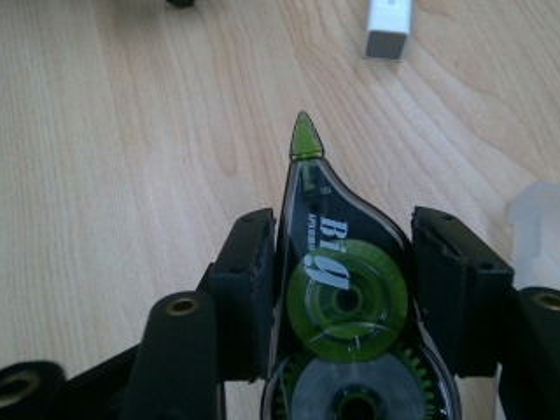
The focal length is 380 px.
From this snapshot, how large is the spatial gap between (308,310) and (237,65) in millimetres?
144

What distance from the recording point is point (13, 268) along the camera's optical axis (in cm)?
16.4

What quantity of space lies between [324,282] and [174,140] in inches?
4.73

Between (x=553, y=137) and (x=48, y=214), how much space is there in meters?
0.227

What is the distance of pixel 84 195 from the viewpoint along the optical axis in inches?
6.80

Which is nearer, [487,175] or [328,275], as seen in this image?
[328,275]

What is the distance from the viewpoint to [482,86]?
0.175 metres

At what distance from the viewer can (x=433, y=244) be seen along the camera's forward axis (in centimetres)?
8.0

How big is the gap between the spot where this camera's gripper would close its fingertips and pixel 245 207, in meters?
0.063

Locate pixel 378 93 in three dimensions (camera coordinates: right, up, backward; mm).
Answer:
(47, 56, -178)

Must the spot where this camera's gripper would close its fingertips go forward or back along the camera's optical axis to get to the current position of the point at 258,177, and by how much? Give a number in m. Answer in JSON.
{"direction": "forward", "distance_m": 0.058}

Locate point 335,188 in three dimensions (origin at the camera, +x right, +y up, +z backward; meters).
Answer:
(0.013, 0.005, -0.090)

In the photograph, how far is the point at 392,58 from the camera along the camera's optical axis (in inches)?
7.21

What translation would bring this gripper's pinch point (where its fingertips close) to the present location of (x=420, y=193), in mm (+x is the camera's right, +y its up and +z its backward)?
(43, 14, -49)

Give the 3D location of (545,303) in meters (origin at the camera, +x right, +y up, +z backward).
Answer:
(0.046, -0.016, -0.062)

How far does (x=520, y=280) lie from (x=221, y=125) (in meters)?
0.145

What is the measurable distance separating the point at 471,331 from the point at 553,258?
0.359ft

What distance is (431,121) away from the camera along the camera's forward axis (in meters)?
0.171

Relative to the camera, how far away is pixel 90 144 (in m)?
0.181

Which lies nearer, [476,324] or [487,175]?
[476,324]

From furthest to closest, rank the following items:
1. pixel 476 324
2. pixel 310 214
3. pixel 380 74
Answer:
pixel 380 74 > pixel 310 214 > pixel 476 324

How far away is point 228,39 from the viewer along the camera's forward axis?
0.642ft

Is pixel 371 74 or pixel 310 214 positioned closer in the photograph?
pixel 310 214

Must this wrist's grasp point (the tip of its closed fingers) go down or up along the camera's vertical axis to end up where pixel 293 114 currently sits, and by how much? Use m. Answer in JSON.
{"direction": "up", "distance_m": 0.051}

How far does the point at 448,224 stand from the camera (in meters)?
0.084

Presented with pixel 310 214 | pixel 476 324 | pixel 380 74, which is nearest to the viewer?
pixel 476 324

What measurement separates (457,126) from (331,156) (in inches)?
2.39
